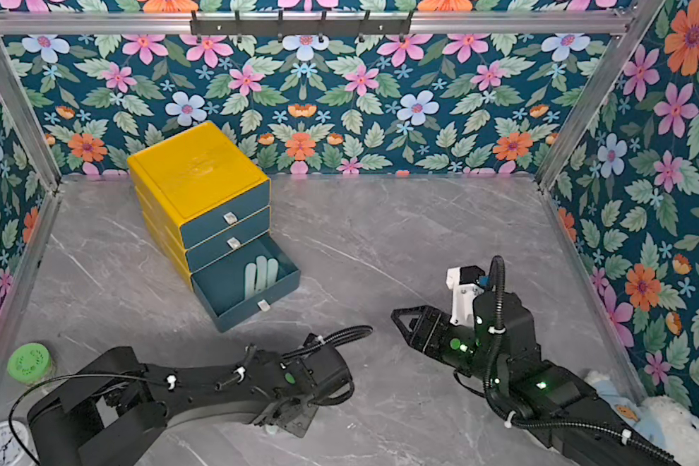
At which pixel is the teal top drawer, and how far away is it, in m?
(224, 216), 0.905 m
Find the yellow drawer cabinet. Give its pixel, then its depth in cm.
(186, 174), 93.8 cm
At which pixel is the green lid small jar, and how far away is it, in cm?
(31, 363), 88.5 cm
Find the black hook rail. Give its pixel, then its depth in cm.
(238, 27), 93.0 cm
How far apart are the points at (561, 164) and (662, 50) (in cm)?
33.6
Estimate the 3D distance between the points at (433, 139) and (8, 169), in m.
0.937
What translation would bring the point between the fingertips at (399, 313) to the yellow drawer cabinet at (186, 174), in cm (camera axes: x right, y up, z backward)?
-35.9, 23.3, -11.4
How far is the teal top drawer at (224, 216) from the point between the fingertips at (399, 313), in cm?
33.7
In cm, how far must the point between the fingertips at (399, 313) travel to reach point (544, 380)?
25.2
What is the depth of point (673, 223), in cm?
88.5
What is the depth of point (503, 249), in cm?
109.3
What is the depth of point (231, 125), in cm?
114.8
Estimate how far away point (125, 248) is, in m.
1.100
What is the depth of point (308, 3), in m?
0.936
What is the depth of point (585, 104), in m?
1.077
